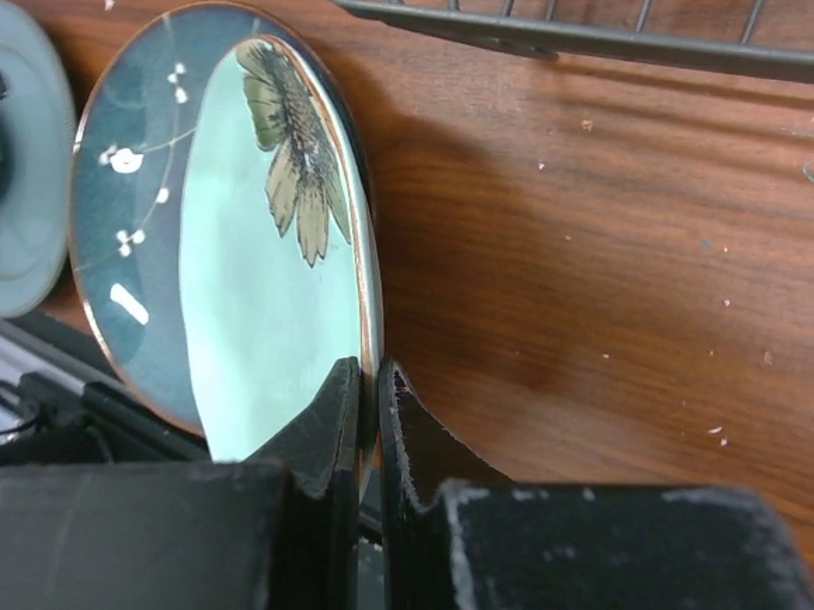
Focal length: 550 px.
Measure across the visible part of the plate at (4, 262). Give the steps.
True size ≈ 21.2 cm
Edges: (9, 3), (9, 316)
Size in the image = 316 − 3 = 313 px
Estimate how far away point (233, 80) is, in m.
0.214
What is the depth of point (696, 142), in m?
0.190
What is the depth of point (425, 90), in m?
0.239
